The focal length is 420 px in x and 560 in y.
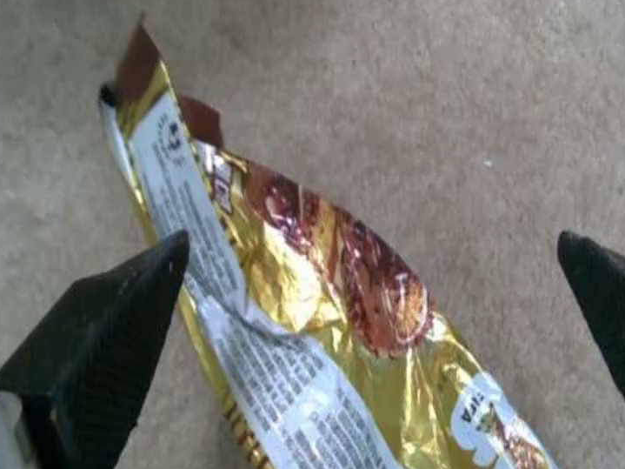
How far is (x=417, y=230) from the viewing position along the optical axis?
0.187m

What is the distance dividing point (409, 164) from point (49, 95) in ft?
0.519

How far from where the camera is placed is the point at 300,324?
162 millimetres

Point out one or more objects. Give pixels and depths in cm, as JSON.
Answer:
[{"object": "wrapper", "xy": [328, 338], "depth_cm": 16.2}]

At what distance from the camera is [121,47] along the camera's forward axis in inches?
7.64

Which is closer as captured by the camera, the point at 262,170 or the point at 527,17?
the point at 262,170

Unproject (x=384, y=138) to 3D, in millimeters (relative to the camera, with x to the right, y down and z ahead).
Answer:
(35, -34, 199)

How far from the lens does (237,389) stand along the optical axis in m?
0.155

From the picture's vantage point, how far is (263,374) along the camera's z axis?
0.158m

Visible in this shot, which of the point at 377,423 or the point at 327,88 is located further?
the point at 327,88

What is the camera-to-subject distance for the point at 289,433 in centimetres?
15.1

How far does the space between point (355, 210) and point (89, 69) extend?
0.125 meters

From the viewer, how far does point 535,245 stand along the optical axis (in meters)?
0.193

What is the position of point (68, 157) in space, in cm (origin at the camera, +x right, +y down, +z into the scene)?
(-9.9, -2.3, 17.6)

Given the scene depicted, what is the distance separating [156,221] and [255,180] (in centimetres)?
3.9

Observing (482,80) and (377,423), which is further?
(482,80)

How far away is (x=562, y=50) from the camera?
242mm

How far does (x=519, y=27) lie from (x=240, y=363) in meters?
0.214
